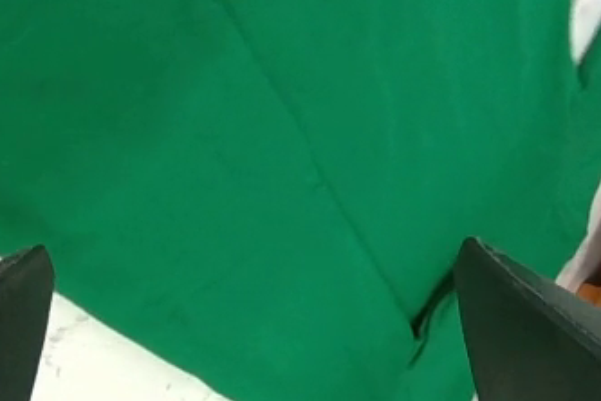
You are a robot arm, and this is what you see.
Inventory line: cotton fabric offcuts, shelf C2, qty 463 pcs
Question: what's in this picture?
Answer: A close-up of green cloth on a whitish surface, with two dark gripper fingers at the edges.

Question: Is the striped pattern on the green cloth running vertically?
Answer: The cloth isn't striped, it's plain green with a diagonal crease or seam.

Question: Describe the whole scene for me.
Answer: A large piece of green fabric fills most of the view, with a seam or crease running diagonally across it. Dark gripper fingers show at the lower left and lower right, and the one on the right is close to a fold in the cloth. A white surface with some marks shows at the bottom left, and there's a bit of orange at the right edge.

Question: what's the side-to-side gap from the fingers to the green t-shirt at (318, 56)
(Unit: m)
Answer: 0.029 m to the right

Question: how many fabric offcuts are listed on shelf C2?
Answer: 463 pcs are listed.

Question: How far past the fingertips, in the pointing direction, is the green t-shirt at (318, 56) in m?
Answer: about 0.156 m

